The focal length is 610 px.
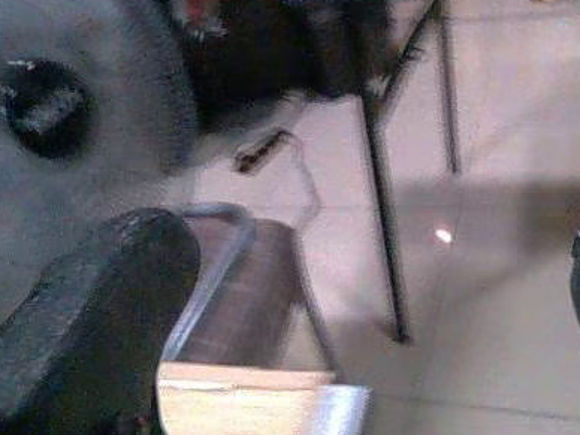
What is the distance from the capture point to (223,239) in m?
0.824

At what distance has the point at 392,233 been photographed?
93.4 cm

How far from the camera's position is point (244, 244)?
80.8 cm

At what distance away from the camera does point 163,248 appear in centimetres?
8.7

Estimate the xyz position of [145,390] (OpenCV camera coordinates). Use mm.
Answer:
(-19, 23, 85)

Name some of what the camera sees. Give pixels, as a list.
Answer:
- standing fan (14, 120)

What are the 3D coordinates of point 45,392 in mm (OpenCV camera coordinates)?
(-23, 17, 61)

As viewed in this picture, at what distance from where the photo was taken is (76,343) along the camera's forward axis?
2.57 inches

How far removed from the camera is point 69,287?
0.241 ft

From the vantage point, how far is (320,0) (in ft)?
2.393

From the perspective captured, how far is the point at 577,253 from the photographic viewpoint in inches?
3.84
